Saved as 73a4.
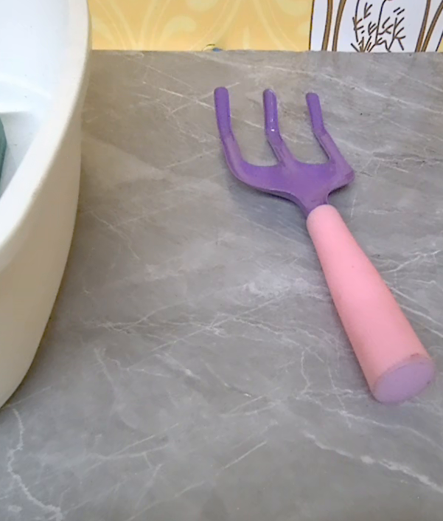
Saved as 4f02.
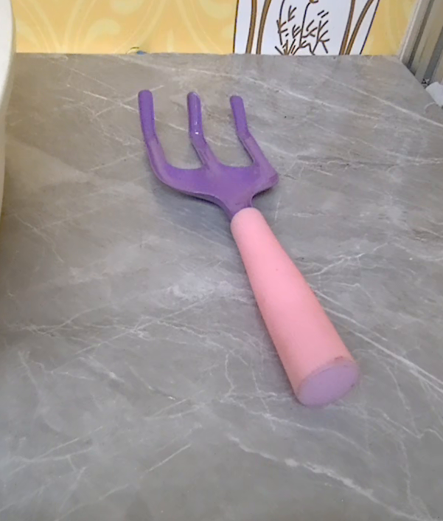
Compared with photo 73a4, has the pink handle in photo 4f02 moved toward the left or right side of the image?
left
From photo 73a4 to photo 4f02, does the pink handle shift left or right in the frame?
left
